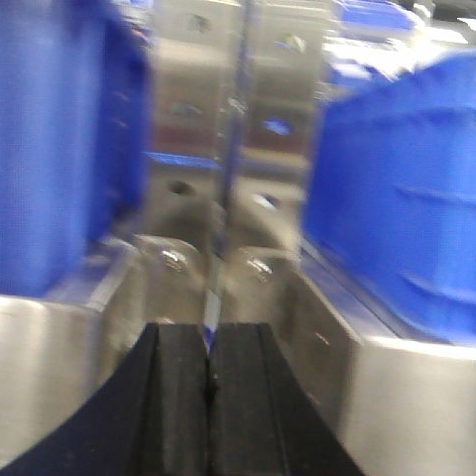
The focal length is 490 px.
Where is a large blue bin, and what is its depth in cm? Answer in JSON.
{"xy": [418, 203], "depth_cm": 30.7}
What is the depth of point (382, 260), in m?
0.340
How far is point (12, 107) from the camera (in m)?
0.220
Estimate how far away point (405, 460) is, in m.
0.243
